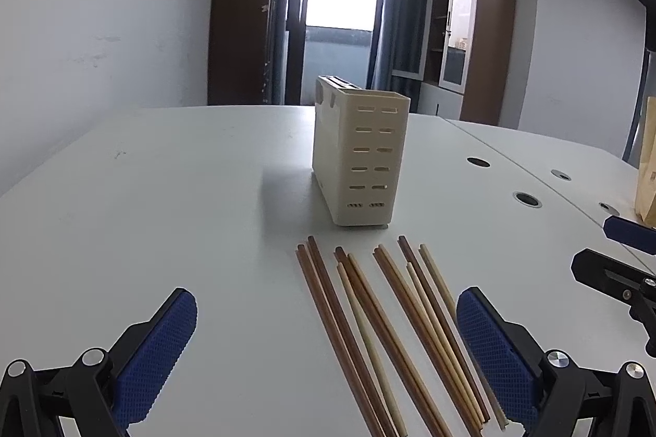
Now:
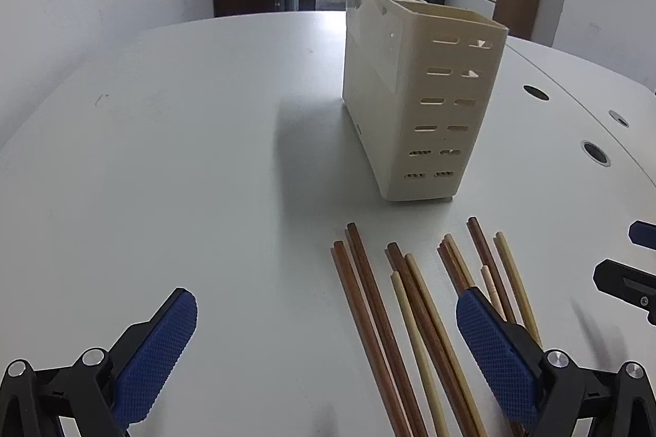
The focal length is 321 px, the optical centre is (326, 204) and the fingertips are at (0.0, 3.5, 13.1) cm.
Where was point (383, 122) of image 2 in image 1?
[332, 168]
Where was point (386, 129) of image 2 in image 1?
[333, 172]
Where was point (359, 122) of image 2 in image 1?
[321, 179]
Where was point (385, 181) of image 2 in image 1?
[335, 211]
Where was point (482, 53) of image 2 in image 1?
[391, 116]
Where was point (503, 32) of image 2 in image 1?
[401, 103]
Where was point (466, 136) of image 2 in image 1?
[389, 175]
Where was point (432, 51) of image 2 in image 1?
[357, 116]
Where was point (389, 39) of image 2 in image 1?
[334, 115]
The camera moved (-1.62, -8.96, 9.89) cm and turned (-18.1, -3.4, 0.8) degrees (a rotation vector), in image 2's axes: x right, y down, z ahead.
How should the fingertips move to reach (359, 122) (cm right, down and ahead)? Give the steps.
Match in image 1: (321, 179)
Lens distortion: small
With the camera's turn undone = (321, 179) rotated by (18.1, 3.4, -0.8) degrees = (339, 71)
Disparity in y = 71 - 122 = -51 px
Pixels from centre = 71 - 204 = -133 px
Depth = (focal length * move down - pixels from centre * move ahead) / disparity = (321 * (-8.96) - (-133) * 9.89) / (-51) = (-2876.16 - (-1315.37)) / (-51) = -1560.79 / (-51) = 30.6 cm
Right of the camera ~ 3.3 cm
Down from the camera ~ -8.1 cm
Offset = (right, down, depth) - fingertips = (3.3, -8.1, 30.6) - (0.0, 3.5, 13.1) = (3.3, -11.6, 17.5) cm
Would closing now pinch that exact spot? no
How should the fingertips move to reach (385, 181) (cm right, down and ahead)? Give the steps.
Match in image 1: (335, 211)
Lens distortion: small
With the camera's turn undone = (335, 211) rotated by (18.1, 3.4, -0.8) degrees = (354, 106)
Disparity in y = 106 - 181 = -75 px
Pixels from centre = 106 - 204 = -98 px
Depth = (focal length * move down - pixels from centre * move ahead) / disparity = (321 * (-8.96) - (-98) * 9.89) / (-75) = (-2876.16 - (-969.22)) / (-75) = -1906.94 / (-75) = 25.4 cm
Right of the camera = (x - centre x) * depth / focal length = (385 - 326) * 25.4 / 321 = 4.7 cm
Down from the camera = (y - centre y) * depth / focal length = (181 - 204) * 25.4 / 321 = -1.8 cm
Offset = (right, down, depth) - fingertips = (4.7, -1.8, 25.4) - (0.0, 3.5, 13.1) = (4.7, -5.3, 12.3) cm
Would closing now pinch that exact spot? no
